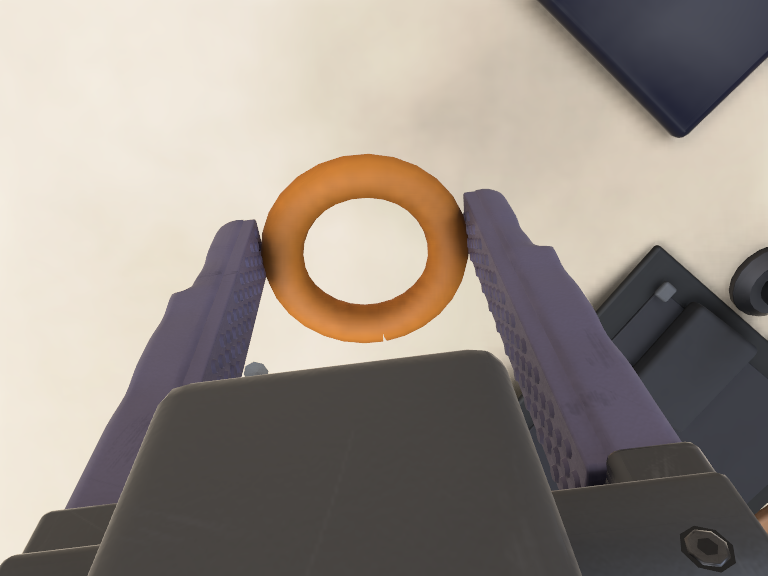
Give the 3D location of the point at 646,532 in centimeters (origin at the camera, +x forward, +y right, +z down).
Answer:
(5.7, 2.6, 2.5)

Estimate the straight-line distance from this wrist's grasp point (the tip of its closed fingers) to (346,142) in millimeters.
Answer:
71

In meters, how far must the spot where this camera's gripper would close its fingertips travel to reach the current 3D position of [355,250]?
0.08

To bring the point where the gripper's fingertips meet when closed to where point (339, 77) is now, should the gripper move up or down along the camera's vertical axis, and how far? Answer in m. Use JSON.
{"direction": "up", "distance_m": 0.062}

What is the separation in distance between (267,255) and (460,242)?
54 millimetres

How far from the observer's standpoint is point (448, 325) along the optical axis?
27.3 cm

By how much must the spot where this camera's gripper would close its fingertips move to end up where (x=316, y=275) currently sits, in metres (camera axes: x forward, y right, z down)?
(0.088, -0.024, 0.011)

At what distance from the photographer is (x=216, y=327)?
11.8 centimetres

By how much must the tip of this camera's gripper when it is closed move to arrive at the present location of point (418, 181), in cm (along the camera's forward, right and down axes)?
(-1.7, 1.5, -1.1)

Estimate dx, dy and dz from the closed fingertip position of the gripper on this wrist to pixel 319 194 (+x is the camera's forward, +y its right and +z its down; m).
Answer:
(-0.018, -0.011, -0.008)

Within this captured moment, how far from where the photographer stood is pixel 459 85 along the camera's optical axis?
0.711 feet

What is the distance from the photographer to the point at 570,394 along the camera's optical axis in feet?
0.29

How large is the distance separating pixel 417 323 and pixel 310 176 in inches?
2.14

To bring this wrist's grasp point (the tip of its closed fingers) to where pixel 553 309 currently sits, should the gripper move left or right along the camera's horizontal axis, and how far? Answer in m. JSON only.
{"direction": "right", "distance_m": 0.038}

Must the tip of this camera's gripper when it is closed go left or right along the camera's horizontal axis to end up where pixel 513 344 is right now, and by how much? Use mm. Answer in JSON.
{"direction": "right", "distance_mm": 33}

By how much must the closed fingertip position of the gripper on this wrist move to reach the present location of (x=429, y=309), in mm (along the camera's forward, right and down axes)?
(2, 20, 23)

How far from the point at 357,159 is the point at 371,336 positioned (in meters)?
0.05

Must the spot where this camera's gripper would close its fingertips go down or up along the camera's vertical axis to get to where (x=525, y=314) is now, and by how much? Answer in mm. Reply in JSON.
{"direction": "down", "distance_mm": 22}

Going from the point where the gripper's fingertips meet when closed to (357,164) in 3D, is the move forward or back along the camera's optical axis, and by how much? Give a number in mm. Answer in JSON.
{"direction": "back", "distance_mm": 20}

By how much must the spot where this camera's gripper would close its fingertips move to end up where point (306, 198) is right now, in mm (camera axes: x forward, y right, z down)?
(-18, -14, -7)
